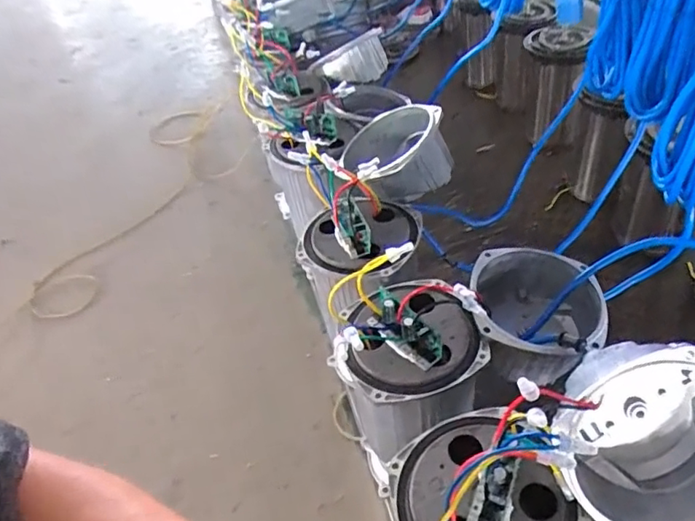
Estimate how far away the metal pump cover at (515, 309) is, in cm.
55.9
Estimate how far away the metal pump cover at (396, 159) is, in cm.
67.1
